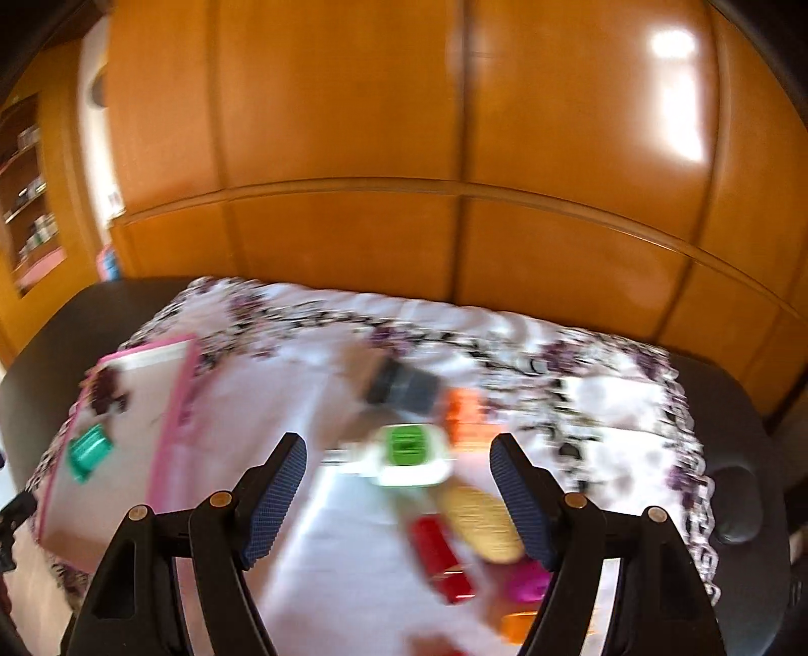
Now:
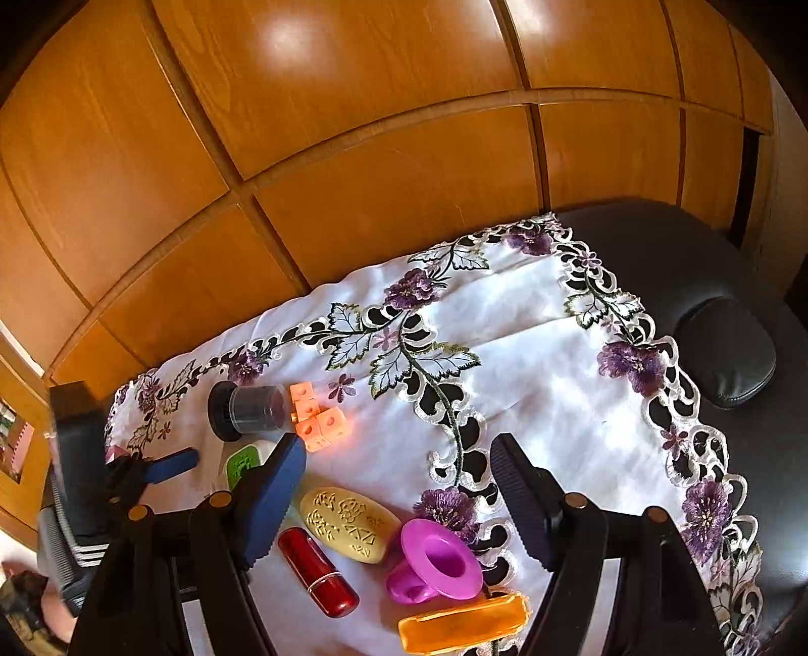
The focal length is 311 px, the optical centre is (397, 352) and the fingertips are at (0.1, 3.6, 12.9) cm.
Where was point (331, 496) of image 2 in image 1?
[486, 498]
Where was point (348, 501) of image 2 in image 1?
[500, 507]
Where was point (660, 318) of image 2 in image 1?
[707, 464]
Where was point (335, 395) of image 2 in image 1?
[488, 413]
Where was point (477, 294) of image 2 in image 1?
[606, 388]
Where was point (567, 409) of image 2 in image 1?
[640, 497]
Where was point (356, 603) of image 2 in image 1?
[477, 595]
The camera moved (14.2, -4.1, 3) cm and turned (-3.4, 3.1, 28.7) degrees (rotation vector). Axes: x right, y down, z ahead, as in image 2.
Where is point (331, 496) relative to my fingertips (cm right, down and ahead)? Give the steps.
Same point in image 1: (486, 498)
Lens distortion: too large to triangulate
Depth ≈ 19.0 cm
Right of the camera ≈ -4.4 cm
Down from the camera ≈ 9.7 cm
Offset = (right, down, depth) − fingertips = (-4.4, 9.7, 19.0) − (0.1, 3.6, 12.9) = (-4.5, 6.1, 6.1) cm
Between the fingers? no
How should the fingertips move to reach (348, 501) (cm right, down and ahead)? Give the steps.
Same point in image 1: (500, 507)
Lens distortion: too large to triangulate
Depth ≈ 18.5 cm
Right of the camera ≈ -3.2 cm
Down from the camera ≈ 9.8 cm
Offset = (right, down, depth) − fingertips = (-3.2, 9.8, 18.5) − (0.1, 3.6, 12.9) = (-3.3, 6.2, 5.6) cm
Between the fingers? no
